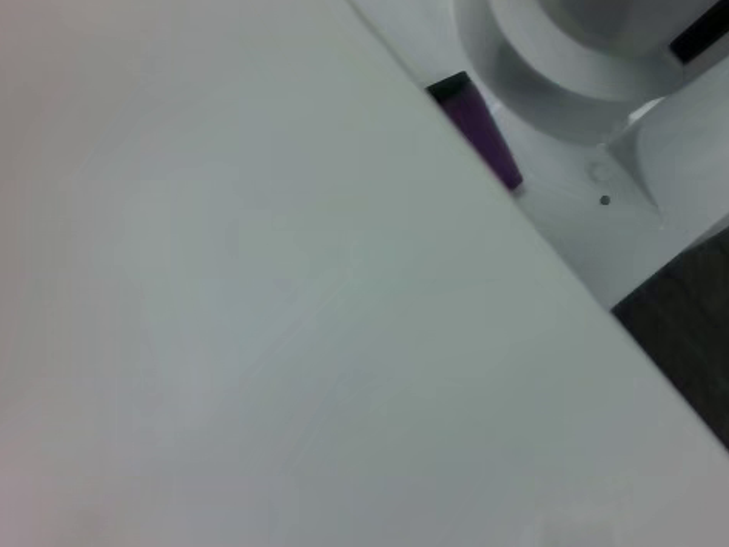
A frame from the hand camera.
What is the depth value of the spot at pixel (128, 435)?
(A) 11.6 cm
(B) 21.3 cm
B

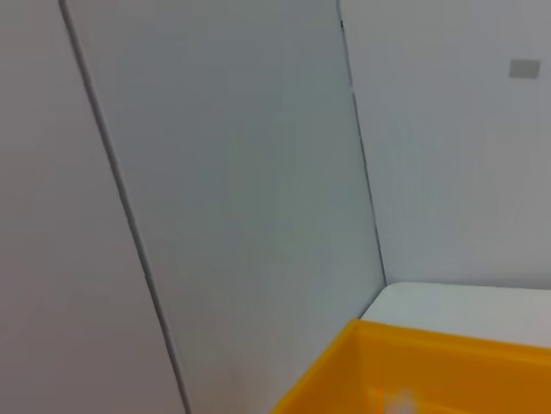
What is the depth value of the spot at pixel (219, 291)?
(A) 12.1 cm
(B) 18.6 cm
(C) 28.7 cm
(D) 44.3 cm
D

